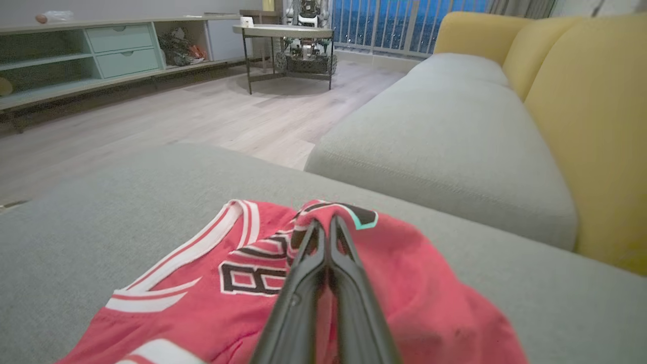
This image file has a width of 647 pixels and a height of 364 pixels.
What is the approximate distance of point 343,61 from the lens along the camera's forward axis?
3113mm

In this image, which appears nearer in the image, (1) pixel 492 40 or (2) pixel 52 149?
(2) pixel 52 149

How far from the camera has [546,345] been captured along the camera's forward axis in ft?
0.63

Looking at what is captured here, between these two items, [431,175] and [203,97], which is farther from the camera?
[203,97]

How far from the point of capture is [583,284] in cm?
24.4

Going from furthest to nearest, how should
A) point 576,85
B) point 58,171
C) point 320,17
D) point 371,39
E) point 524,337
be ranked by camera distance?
1. point 371,39
2. point 320,17
3. point 58,171
4. point 576,85
5. point 524,337

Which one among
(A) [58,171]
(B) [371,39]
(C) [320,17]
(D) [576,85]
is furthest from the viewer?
(B) [371,39]

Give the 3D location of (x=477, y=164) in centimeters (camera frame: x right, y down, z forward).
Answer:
(29.3, -3.2, 47.9)

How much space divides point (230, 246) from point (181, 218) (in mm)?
92

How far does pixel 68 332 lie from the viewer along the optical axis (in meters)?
0.19

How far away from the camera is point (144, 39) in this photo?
5.487 feet

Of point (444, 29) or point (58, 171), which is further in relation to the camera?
point (444, 29)

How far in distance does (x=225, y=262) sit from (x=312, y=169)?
0.39m

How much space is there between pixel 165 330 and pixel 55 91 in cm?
201.5

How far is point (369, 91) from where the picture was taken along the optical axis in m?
2.10

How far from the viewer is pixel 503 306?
8.62 inches

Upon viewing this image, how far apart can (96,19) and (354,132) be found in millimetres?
2028

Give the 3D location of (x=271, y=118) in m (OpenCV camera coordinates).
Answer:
(-0.323, -0.381, 1.524)

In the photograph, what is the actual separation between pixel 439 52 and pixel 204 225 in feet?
7.97

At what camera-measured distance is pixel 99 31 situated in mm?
1448

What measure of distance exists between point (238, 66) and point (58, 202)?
274.6 cm

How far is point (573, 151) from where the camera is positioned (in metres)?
0.55

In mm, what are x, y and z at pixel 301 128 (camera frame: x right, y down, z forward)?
(-129, -298, 1426)
